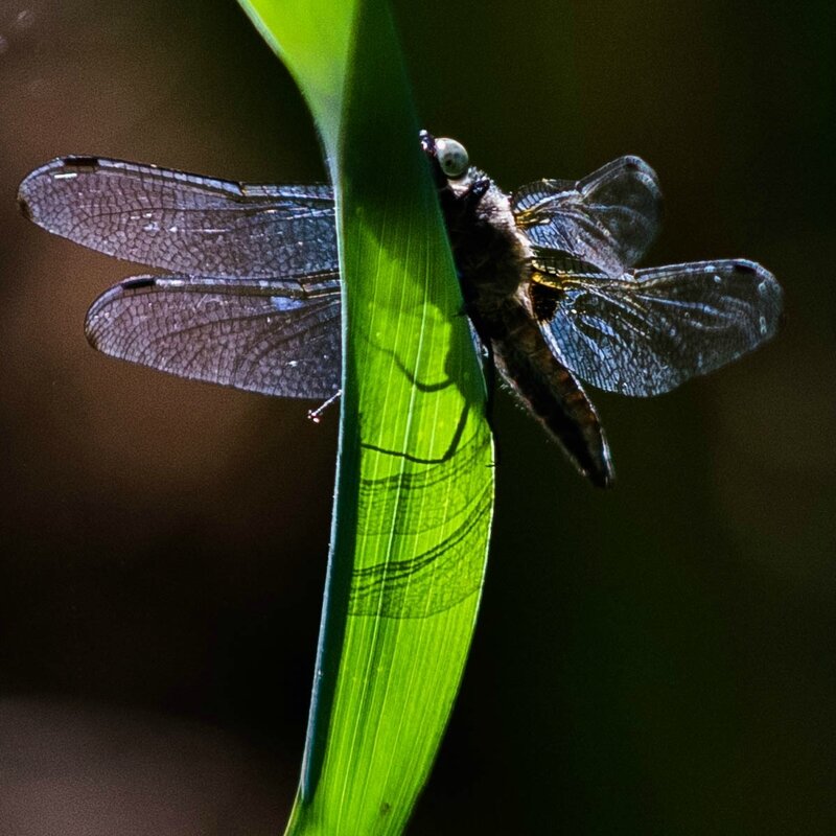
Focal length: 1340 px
(1) Guess the length of the dragonfly at 498,252.
a. 7 cm b. 11 cm c. 4 cm d. 19 cm
Solution: a.
